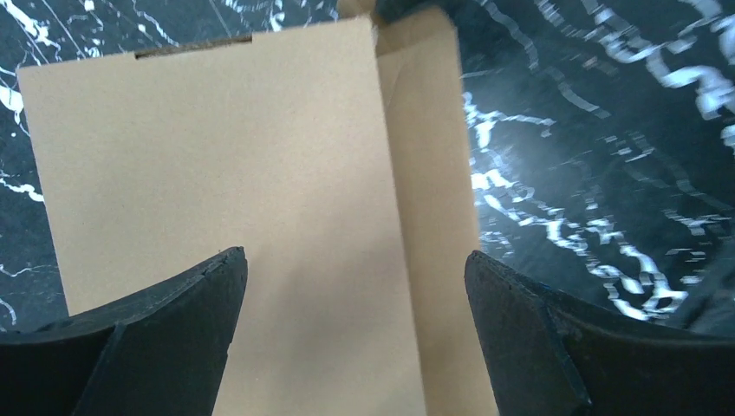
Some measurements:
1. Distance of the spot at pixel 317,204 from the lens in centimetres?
It's 19.4 cm away.
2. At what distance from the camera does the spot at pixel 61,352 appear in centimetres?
About 5.5 cm.
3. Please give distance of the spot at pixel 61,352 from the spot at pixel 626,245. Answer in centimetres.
Around 31.6 cm, point to point.
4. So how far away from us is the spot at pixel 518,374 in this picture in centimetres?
The camera is 9.6 cm from the spot at pixel 518,374.
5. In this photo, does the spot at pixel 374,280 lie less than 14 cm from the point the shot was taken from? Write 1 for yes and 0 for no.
0
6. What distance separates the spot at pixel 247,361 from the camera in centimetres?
It's 19.9 cm away.
